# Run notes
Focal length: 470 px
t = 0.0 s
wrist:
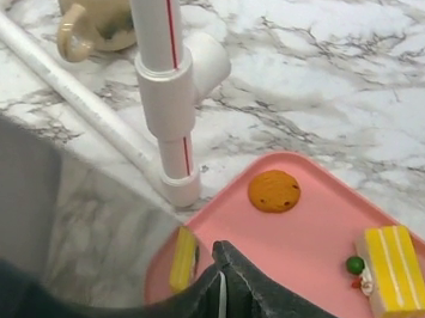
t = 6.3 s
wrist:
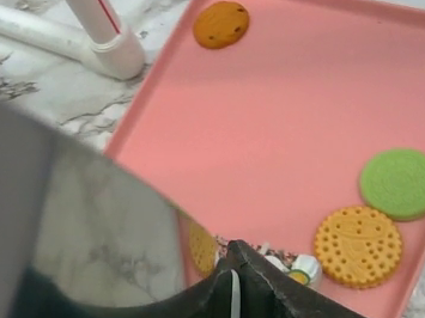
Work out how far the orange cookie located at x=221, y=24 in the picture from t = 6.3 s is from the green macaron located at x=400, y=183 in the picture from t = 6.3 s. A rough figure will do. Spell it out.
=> Seven inches.
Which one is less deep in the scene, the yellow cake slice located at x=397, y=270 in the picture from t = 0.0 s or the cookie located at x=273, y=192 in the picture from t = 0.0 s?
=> The yellow cake slice.
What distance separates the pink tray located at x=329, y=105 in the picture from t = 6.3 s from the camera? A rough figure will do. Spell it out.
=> Twelve inches.
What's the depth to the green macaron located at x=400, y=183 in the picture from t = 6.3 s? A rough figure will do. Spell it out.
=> Eleven inches.
